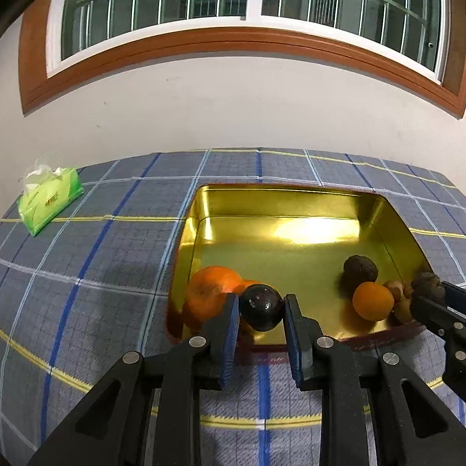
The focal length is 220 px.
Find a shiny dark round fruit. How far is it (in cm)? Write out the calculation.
Position in the image: (261, 306)
Opposite edges: (244, 289), (278, 323)
Apparent span = sqrt((278 - 244)^2 + (323 - 289)^2) = 48 px
Real span ≈ 2.5 cm
Depth = focal length * real span / apparent span = 220 * 2.5 / 48 = 11.5 cm
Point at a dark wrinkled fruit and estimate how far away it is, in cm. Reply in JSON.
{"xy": [427, 285], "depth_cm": 12.7}
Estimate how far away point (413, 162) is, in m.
0.613
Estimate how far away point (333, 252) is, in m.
0.245
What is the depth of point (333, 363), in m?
0.063
